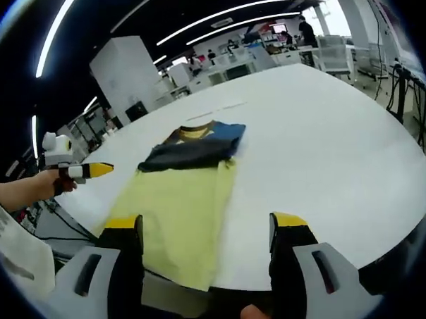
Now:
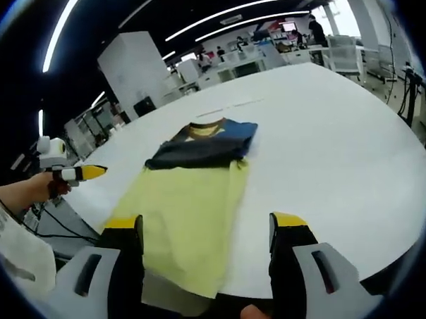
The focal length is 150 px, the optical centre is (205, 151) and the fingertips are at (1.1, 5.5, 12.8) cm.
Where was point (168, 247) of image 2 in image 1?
[161, 244]
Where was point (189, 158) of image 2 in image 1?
[180, 160]
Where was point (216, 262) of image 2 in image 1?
[207, 258]
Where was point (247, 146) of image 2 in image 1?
[235, 146]
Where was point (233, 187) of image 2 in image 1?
[221, 187]
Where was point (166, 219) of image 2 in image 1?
[159, 219]
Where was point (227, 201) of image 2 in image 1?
[216, 201]
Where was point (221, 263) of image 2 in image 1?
[212, 260]
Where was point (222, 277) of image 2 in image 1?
[213, 273]
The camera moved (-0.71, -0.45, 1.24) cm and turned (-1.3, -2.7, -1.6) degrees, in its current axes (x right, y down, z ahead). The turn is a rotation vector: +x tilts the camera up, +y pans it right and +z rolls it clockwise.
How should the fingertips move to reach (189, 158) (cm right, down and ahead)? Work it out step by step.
In image 1: (180, 160)
Lens distortion: small
With the camera's turn undone = (180, 160) rotated by (1.3, 2.7, 1.6) degrees = (187, 156)
Shift in x = 187 - 189 = -2 px, too small to triangulate
Estimated depth ≈ 35.2 cm
Right of the camera ≈ -3.8 cm
Down from the camera ≈ 1.8 cm
From the fingertips = (right, down, depth) - fingertips = (-3.8, 1.8, 35.2) - (1.1, 5.5, 12.8) = (-4.9, -3.7, 22.4) cm
Would the fingertips close on that exact spot? no
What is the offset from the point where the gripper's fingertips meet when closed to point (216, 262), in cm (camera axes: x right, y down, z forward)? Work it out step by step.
In image 1: (207, 258)
Lens distortion: too large to triangulate
Estimated depth ≈ 14.8 cm
Right of the camera ≈ 1.4 cm
Down from the camera ≈ 13.9 cm
From the fingertips = (right, down, depth) - fingertips = (1.4, 13.9, 14.8) - (1.1, 5.5, 12.8) = (0.3, 8.4, 2.0) cm
Would the fingertips close on that exact spot? no
